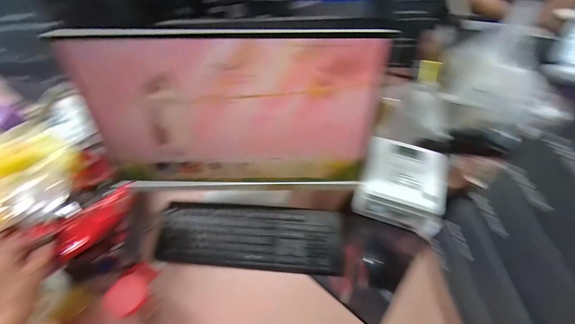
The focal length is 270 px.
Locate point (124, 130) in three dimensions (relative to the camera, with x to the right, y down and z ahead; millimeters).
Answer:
(-363, -71, 595)

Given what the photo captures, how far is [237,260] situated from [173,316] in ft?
0.585

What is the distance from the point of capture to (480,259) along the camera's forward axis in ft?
1.653

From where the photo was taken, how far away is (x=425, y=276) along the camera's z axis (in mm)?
611

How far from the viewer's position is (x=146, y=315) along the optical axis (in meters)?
0.565

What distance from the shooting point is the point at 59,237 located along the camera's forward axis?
1.607 feet

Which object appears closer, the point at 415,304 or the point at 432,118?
the point at 415,304

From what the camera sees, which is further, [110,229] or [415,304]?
[415,304]

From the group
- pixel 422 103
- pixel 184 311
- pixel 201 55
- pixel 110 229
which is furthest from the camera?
pixel 422 103

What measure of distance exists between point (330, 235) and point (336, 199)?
10.1cm

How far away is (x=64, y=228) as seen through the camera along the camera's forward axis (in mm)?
502

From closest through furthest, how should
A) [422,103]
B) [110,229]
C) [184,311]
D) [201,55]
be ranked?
[201,55], [110,229], [184,311], [422,103]

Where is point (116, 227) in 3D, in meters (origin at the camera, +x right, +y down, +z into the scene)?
(-0.350, 0.134, 0.549)

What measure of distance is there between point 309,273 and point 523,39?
78.6 centimetres

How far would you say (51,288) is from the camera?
0.499m

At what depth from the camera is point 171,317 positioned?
0.597 m

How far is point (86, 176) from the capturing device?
60.8 centimetres

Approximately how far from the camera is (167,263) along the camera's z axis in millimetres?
640

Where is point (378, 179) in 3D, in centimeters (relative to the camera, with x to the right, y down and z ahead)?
(21.5, 4.2, 63.4)

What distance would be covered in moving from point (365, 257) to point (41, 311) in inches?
25.52

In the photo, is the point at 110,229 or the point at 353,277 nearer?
the point at 110,229

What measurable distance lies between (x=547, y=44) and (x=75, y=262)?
1.338 meters

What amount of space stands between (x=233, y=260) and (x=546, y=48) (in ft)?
3.536
